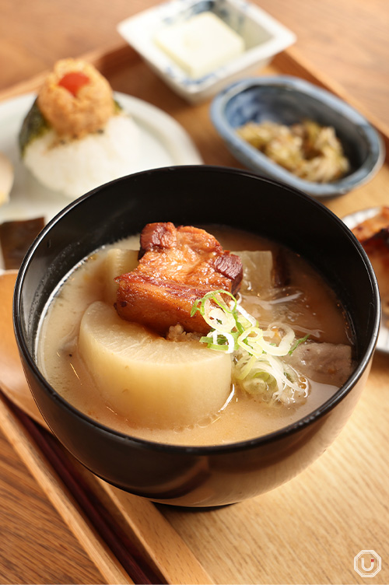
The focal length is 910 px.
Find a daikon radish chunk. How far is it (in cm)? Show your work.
Location: (152, 371)
Opposite edges: (78, 337), (222, 405)
Size in the image = √((222 - 78)² + (405 - 337)²) = 159 px
Real size ≈ 5.3 cm
Depth = focal length · real size / size in the image = 910 · 5.3 / 159 = 30.3 cm
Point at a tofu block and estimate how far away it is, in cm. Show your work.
Location: (200, 43)
Opposite edges: (155, 41), (243, 45)
Size in the image = √((243 - 155)² + (45 - 41)²) = 88 px
Real size ≈ 5.1 cm
Depth = focal length · real size / size in the image = 910 · 5.1 / 88 = 52.7 cm
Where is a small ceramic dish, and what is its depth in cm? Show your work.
Location: (289, 113)
Opposite edges: (215, 97), (382, 161)
Size in the image = √((382 - 215)² + (161 - 97)²) = 179 px
Real size ≈ 9.7 cm
Depth = focal length · real size / size in the image = 910 · 9.7 / 179 = 49.3 cm
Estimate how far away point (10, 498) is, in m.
0.358
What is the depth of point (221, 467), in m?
0.277
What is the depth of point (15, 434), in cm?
35.9
